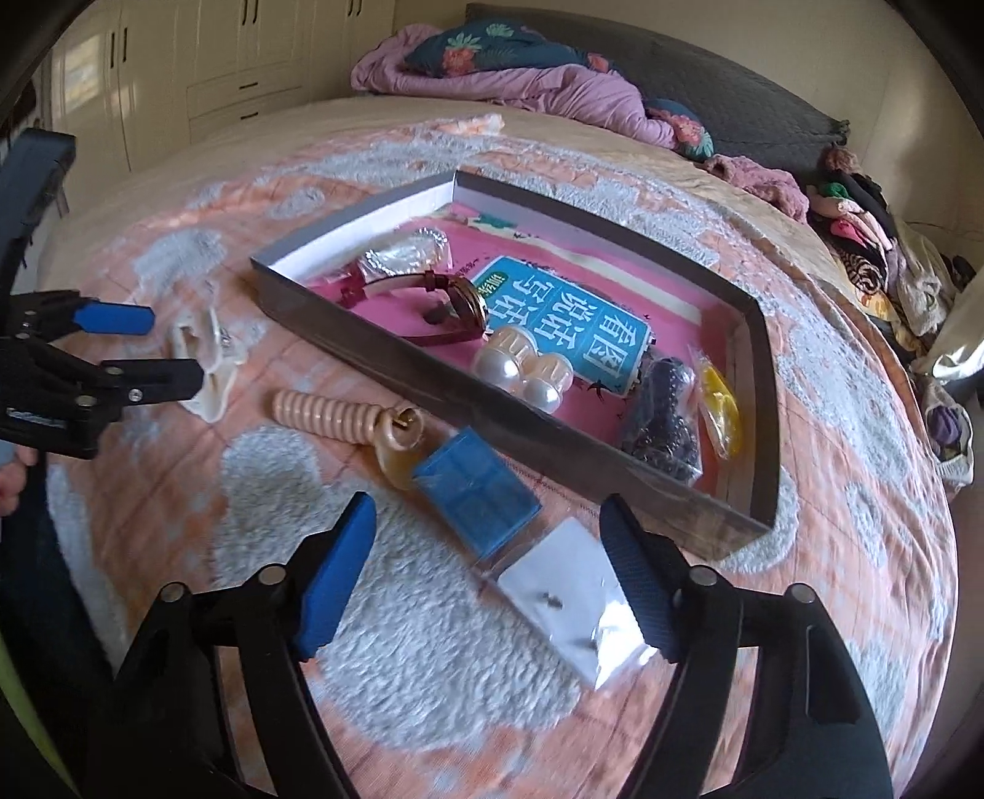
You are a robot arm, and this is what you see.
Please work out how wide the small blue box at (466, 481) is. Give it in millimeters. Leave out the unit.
43
